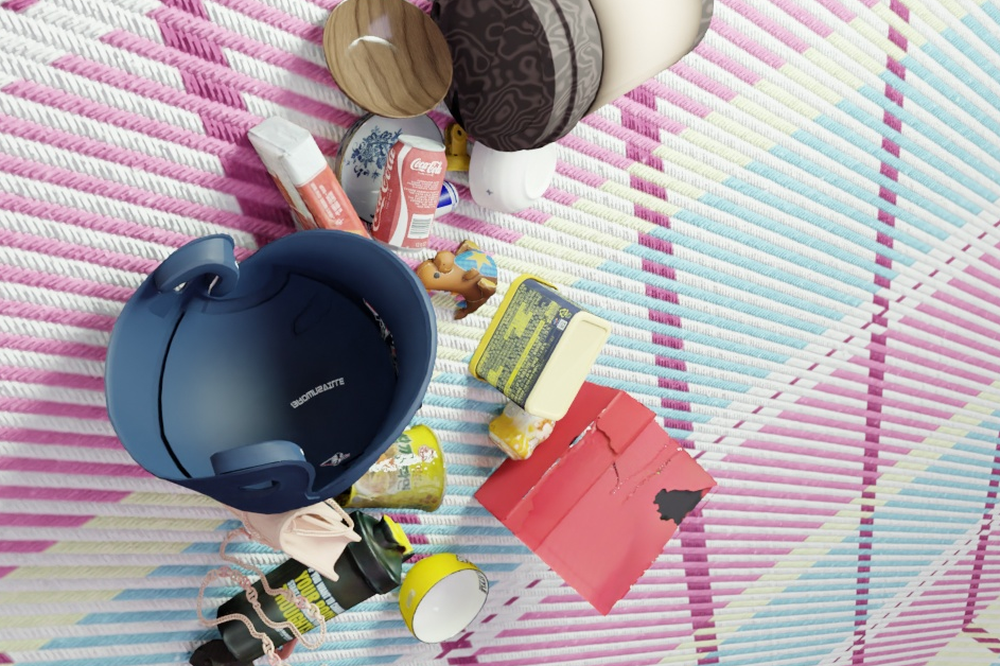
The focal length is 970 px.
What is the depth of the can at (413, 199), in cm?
87.7
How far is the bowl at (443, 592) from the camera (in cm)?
123.5
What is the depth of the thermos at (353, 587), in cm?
106.7
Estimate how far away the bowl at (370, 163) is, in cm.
90.6
